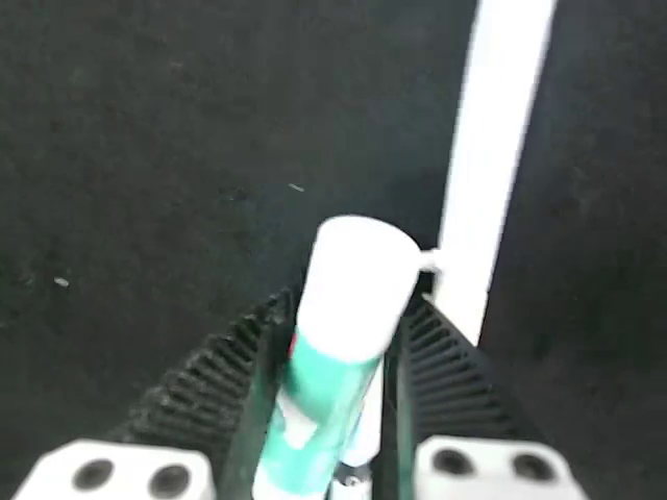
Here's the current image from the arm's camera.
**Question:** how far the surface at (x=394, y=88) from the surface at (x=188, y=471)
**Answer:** About 8.3 cm.

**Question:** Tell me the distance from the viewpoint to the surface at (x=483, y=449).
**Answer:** About 7.8 cm.

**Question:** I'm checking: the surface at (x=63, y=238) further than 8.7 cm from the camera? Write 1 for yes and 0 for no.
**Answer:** 1

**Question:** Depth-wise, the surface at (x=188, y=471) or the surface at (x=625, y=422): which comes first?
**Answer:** The surface at (x=188, y=471).

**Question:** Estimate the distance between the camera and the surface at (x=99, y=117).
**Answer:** About 10.8 cm.

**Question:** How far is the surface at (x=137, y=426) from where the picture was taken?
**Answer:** About 8.6 cm.

